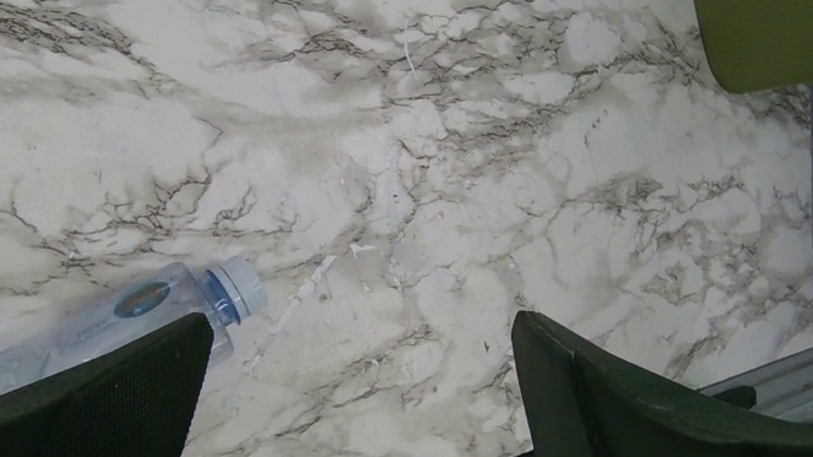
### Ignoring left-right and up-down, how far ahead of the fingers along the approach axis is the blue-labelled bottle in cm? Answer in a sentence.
The fingertips would draw even with the blue-labelled bottle after a forward move of 7.5 centimetres.

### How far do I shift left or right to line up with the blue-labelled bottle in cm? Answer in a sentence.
Compared with the fingertips, the blue-labelled bottle sits off to the side by 7.3 centimetres to the left.

